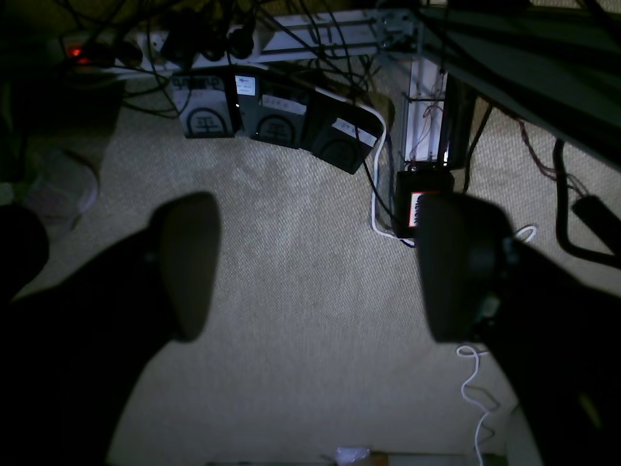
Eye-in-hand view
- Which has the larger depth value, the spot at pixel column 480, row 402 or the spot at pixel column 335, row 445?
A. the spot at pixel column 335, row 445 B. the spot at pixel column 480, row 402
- A. the spot at pixel column 335, row 445
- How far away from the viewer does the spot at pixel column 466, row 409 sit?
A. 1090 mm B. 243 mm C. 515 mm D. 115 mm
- A. 1090 mm
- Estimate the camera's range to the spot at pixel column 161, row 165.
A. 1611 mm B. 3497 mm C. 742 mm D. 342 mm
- C. 742 mm
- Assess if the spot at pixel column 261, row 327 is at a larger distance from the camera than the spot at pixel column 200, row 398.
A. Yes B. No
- B. No
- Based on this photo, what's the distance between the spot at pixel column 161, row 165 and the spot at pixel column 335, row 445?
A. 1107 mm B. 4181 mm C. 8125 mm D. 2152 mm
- A. 1107 mm
